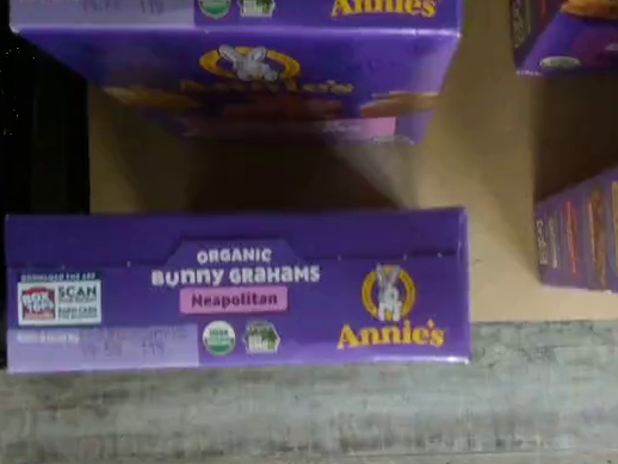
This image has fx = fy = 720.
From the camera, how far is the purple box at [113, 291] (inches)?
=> 8.3
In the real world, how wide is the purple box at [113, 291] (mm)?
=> 43
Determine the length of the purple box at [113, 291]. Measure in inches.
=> 5.3
